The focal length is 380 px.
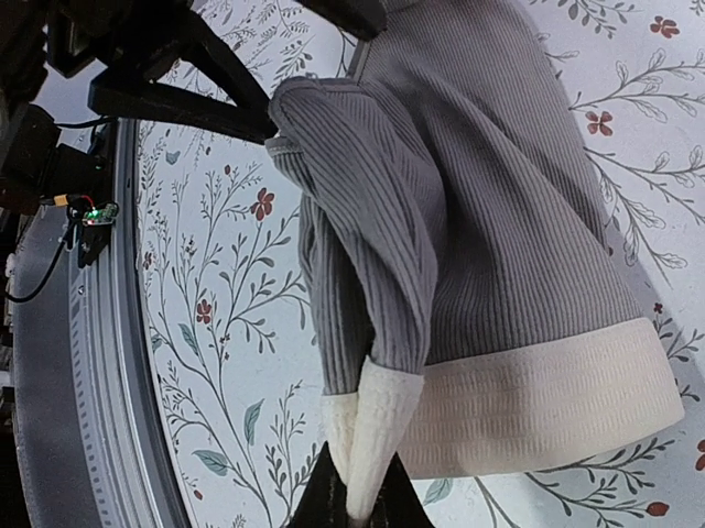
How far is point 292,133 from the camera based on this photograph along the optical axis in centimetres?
8.4

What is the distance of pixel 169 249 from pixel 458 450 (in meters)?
0.24

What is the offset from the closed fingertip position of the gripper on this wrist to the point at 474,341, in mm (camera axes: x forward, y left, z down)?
(29, -40, -25)

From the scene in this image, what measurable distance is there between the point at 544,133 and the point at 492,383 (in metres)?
0.10

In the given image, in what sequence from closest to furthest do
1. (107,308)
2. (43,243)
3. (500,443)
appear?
(500,443)
(107,308)
(43,243)

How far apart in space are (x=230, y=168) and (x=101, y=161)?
0.776ft

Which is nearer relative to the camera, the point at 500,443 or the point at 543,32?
the point at 500,443

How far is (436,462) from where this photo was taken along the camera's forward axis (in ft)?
0.38

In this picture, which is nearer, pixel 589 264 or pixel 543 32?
pixel 589 264

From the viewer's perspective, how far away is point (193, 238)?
0.24 meters

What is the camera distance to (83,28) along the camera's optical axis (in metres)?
0.09

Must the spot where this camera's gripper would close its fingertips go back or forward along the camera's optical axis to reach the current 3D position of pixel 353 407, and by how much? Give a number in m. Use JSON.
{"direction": "back", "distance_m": 0.017}

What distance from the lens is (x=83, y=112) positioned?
19.05 inches

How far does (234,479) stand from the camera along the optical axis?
0.18 metres

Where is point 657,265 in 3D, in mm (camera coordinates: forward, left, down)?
(111, -116, 2)

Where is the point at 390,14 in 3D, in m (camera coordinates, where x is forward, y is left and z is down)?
(0.185, -0.021, -0.143)

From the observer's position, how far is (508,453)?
10.9cm

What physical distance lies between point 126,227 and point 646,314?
15.02 inches

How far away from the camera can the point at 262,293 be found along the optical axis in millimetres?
201

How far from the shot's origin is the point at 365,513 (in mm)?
64

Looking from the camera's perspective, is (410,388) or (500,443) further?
(500,443)

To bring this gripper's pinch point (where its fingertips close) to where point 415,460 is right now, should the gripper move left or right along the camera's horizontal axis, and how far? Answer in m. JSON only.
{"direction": "right", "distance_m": 0.020}

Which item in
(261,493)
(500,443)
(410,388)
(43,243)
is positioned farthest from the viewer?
(43,243)

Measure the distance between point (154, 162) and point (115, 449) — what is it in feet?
0.85

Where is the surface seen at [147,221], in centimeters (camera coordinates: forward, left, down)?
(28.6, 17.7, -3.3)

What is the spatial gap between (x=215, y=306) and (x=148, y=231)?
0.12m

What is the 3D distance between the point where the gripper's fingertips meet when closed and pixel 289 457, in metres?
0.10
